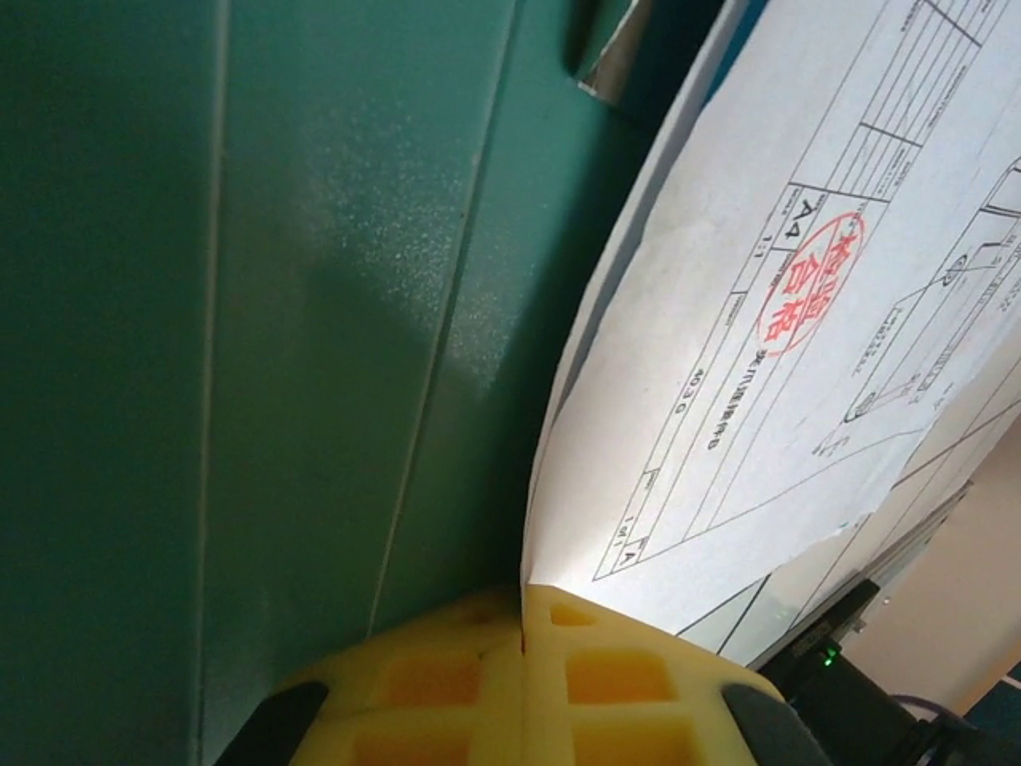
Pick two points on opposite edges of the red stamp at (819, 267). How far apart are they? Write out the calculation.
True span ≈ 2.5 cm
Edges: (765, 351), (856, 212)
Apparent span = √((856 − 765)² + (351 − 212)²) = 166 px
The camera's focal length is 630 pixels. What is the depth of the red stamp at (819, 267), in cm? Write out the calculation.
Depth = focal length × true span ÷ apparent span = 630 × 2.5 ÷ 166 = 9.5 cm
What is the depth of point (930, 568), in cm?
61.2
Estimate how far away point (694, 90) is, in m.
0.060
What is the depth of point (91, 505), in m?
0.047
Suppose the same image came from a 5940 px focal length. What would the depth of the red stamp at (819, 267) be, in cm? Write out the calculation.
Depth = focal length × true span ÷ apparent span = 5940 × 2.5 ÷ 166 = 89.5 cm
